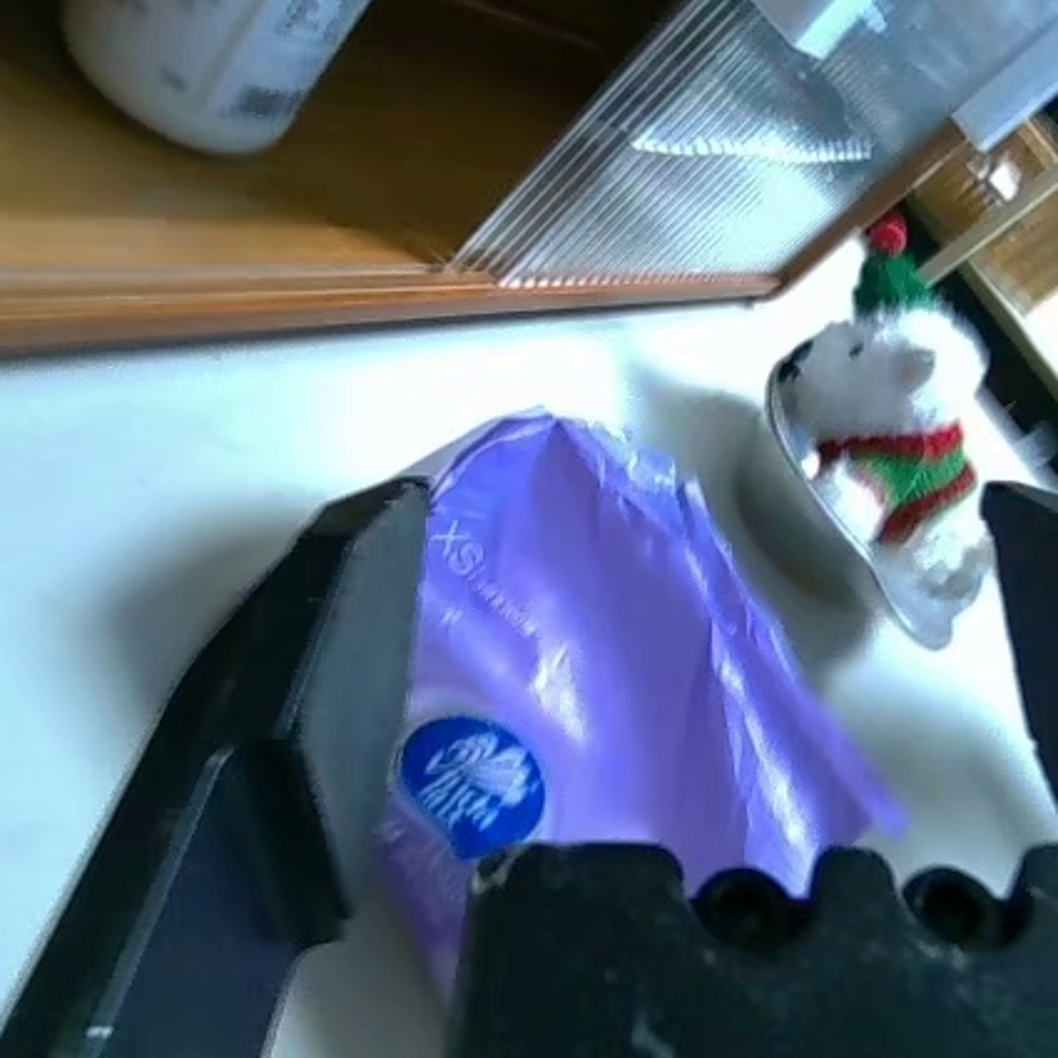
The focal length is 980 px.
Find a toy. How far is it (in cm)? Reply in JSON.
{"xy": [880, 387], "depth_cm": 37.5}
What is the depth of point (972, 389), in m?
0.376
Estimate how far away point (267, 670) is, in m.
0.073
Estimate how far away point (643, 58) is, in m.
0.247
